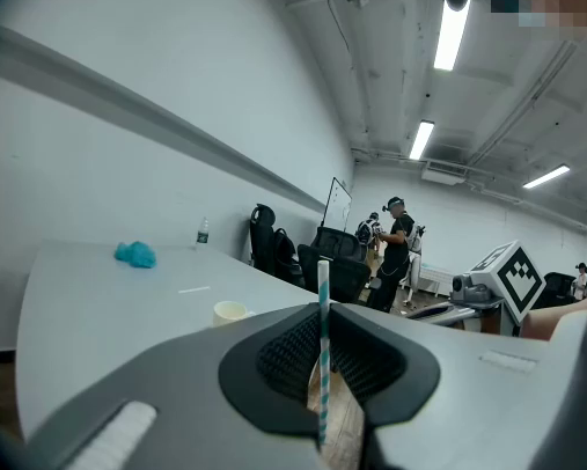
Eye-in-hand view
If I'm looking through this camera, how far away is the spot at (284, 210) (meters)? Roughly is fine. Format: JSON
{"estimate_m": 2.4}
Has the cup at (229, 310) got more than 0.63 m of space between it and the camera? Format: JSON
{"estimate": false}
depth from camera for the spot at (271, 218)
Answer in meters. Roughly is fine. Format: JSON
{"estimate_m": 1.5}
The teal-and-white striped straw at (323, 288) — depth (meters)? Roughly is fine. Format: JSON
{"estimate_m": 0.1}
